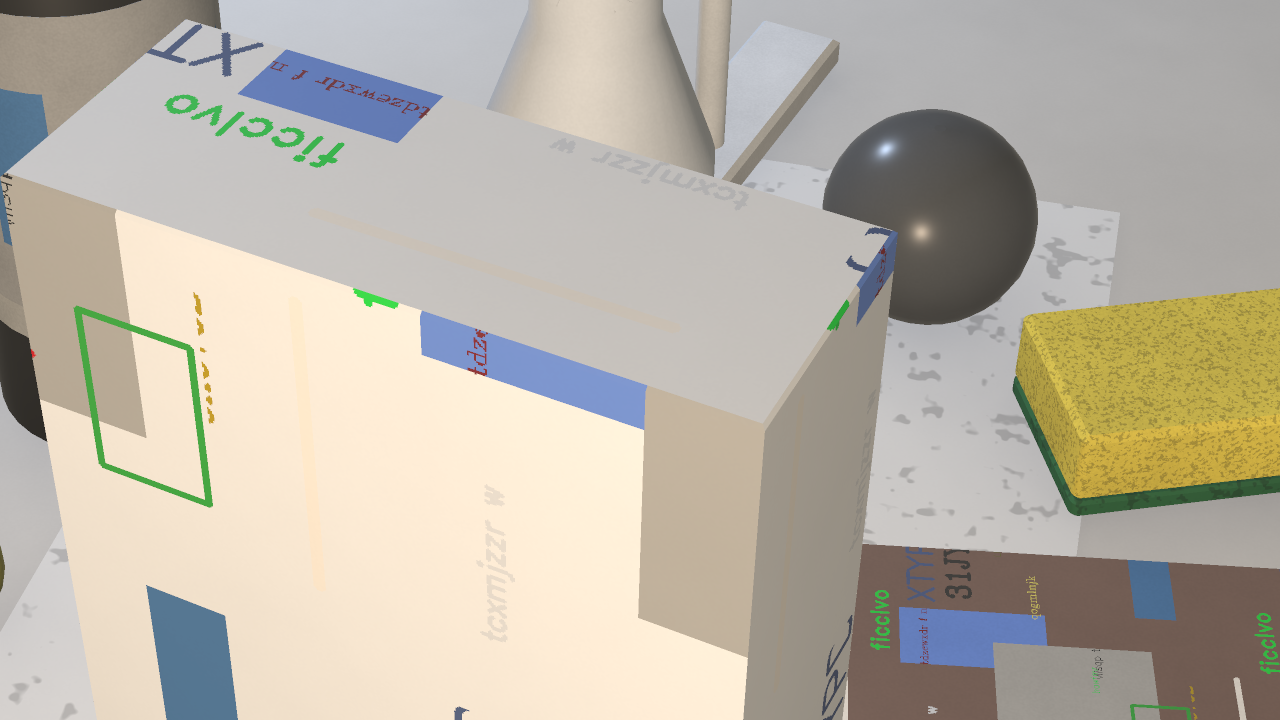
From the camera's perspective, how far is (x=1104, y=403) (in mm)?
701

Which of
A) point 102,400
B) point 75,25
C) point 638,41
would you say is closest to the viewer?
point 102,400

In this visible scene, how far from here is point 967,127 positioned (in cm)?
74.3

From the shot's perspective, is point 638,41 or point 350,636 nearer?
point 350,636

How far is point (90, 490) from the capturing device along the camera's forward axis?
1.686 feet

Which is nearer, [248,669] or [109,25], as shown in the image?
[248,669]

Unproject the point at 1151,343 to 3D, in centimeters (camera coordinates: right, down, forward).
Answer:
(15.0, -0.5, 72.2)

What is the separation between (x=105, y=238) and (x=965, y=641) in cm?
26.3

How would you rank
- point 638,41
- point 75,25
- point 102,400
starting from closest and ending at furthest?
point 102,400 < point 638,41 < point 75,25

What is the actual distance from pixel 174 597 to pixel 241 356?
0.080 metres

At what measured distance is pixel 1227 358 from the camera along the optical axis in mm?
718

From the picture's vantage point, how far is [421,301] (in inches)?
17.31

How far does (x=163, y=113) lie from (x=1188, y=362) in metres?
0.348

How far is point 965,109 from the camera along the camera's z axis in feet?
2.853

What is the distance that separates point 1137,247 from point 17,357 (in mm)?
360

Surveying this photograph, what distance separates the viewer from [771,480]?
16.93 inches

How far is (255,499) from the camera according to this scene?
491 millimetres

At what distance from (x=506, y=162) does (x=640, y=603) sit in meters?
0.089

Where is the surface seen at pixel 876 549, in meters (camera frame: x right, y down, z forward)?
(0.063, 0.050, 0.651)

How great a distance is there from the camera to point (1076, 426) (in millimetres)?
696

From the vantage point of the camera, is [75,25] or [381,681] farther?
[75,25]

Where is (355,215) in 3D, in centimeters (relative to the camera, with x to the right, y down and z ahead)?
(-5.3, -2.7, 45.9)

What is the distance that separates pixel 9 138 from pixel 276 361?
0.722 feet
